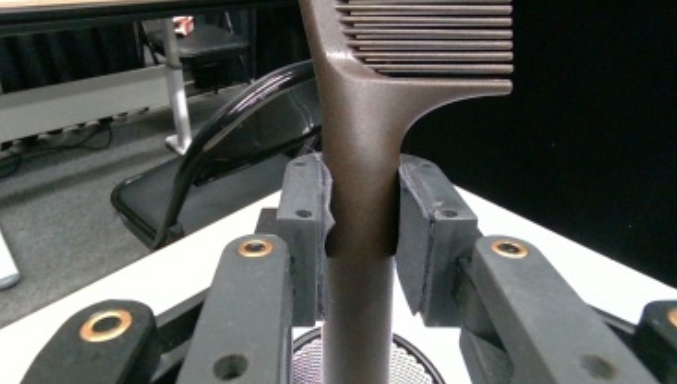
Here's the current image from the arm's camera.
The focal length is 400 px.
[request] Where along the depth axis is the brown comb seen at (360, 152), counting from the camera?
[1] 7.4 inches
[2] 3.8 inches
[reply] [2]
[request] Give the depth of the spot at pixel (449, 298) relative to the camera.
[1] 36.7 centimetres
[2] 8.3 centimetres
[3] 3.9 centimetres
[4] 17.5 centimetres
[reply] [2]
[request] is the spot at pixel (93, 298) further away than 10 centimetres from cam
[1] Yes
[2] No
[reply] [1]
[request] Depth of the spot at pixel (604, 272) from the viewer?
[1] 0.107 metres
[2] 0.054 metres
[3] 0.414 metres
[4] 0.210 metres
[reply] [3]
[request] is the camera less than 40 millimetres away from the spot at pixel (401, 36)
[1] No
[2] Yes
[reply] [1]
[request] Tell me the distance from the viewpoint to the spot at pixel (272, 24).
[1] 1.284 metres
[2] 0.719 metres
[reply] [1]
